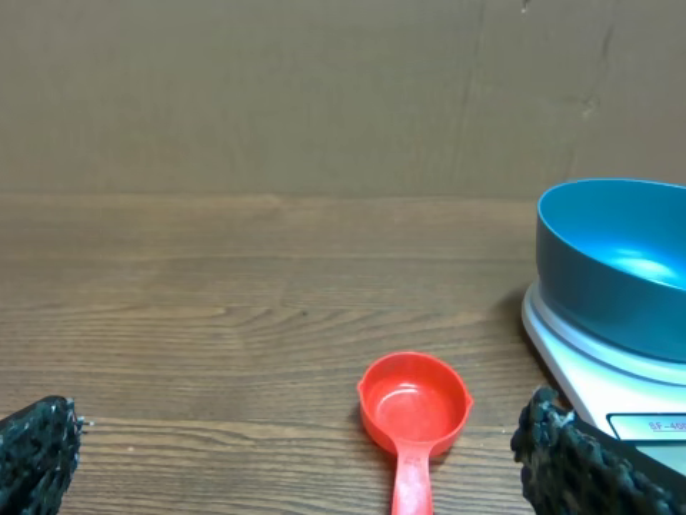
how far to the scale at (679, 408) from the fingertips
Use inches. approx 12 in
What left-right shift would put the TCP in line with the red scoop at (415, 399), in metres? Something like 0.07 m to the right.
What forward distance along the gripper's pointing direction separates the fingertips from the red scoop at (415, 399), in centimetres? 16 cm more.
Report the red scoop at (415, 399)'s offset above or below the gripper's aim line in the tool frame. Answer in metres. Go 0.14 m down.
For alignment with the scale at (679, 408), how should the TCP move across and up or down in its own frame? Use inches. You'd move 9 in to the right and 5 in down.
